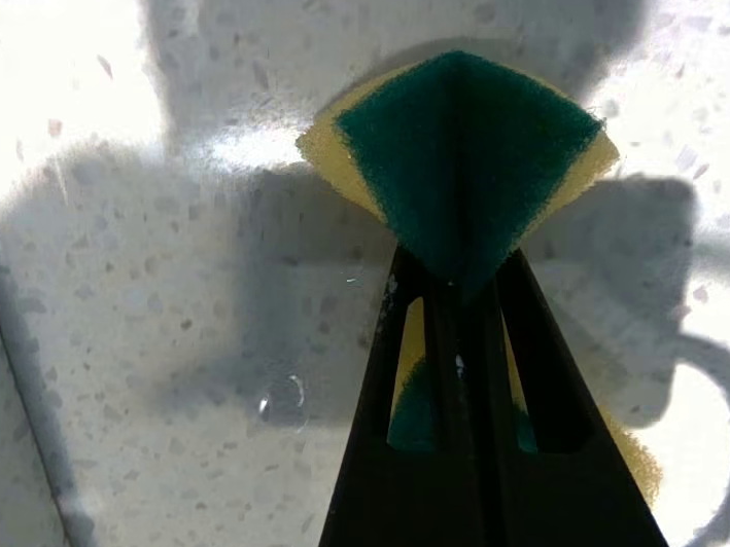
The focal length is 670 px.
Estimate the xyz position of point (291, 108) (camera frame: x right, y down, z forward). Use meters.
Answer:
(-0.014, -0.031, 0.126)

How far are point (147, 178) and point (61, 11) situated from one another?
33 mm

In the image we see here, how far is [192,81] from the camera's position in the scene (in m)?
0.125

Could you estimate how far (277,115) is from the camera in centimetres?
12.6

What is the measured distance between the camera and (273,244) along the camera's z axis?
0.135 meters

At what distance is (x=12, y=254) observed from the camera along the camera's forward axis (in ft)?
0.452

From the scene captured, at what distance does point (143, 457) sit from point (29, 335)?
3.6 centimetres

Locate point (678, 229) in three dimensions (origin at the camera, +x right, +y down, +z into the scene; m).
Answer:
(0.061, -0.009, 0.128)

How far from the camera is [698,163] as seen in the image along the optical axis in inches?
4.85

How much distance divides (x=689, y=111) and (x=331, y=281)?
0.075 meters

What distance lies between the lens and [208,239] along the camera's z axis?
135 mm

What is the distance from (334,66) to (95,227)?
0.057 metres

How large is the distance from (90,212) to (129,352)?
31mm

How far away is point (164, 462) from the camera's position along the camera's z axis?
154 millimetres

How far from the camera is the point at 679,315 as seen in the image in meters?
0.133

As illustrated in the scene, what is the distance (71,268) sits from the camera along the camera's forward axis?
0.139 meters

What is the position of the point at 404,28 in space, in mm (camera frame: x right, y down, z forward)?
(7, -44, 120)

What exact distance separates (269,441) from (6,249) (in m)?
0.067
